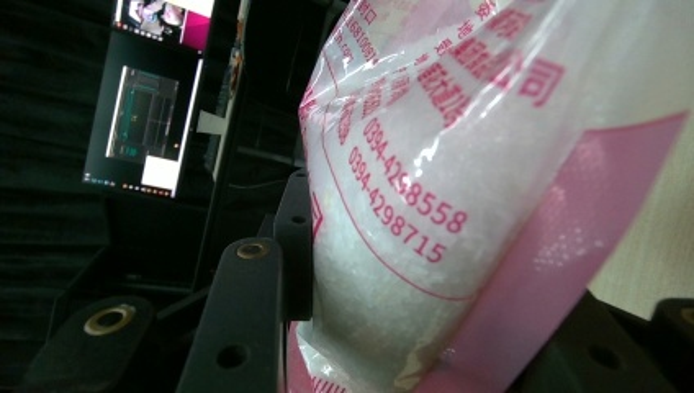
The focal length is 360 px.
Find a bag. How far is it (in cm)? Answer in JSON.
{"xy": [457, 189], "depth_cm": 5.9}
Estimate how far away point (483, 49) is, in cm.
6.1
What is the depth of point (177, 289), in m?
1.834
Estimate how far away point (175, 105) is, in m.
1.758
